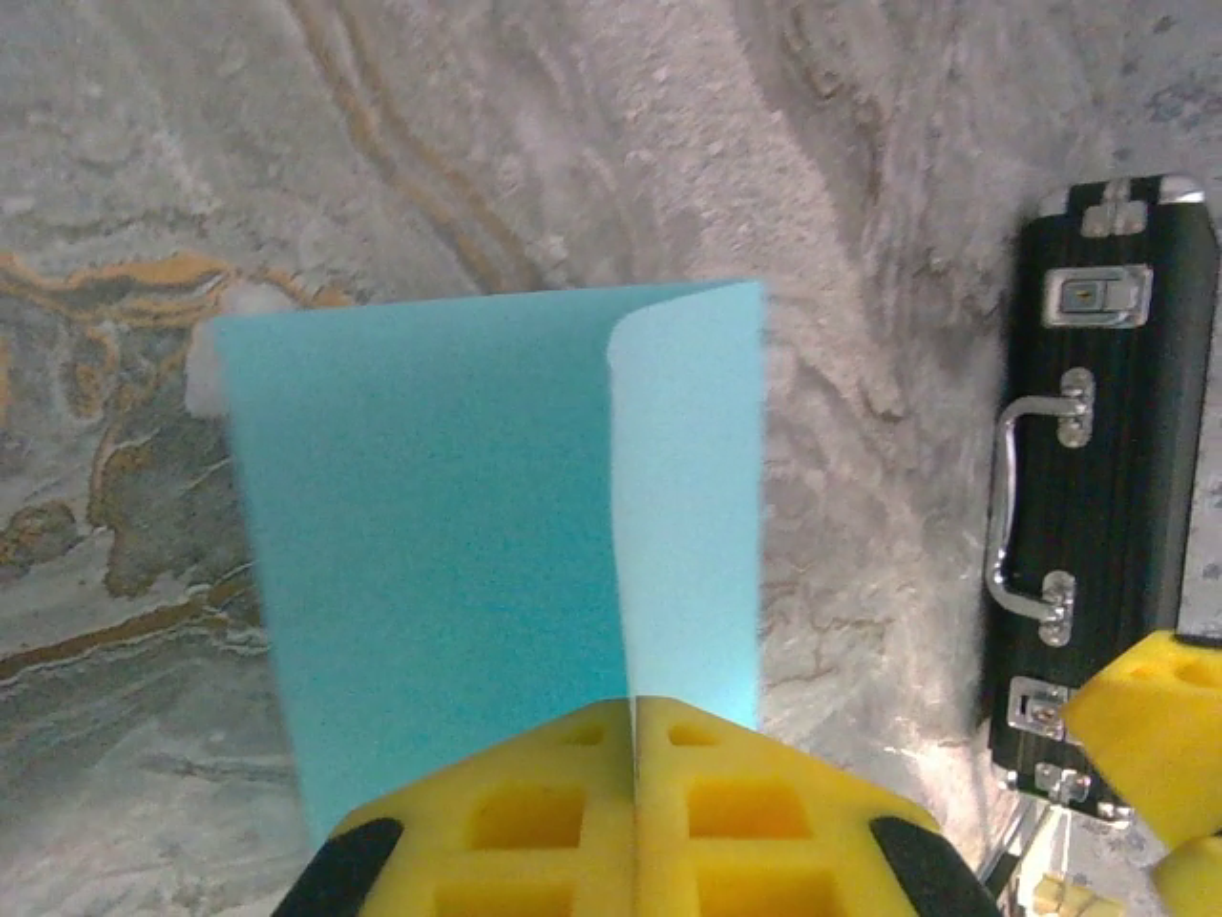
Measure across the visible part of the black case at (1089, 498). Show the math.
True size: about 29.0 cm
Edges: (1054, 800), (1128, 180)
Apparent size = sqrt((1128 - 1054)^2 + (800 - 180)^2) = 624 px
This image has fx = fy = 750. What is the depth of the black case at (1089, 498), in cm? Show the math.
Depth = focal length * true size / apparent size = 750 * 29.0 / 624 = 34.9 cm
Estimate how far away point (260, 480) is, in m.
0.100
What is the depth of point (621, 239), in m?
0.151
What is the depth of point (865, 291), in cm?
23.7
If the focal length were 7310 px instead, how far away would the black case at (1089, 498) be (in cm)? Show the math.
Depth = focal length * true size / apparent size = 7310 * 29.0 / 624 = 339.7 cm
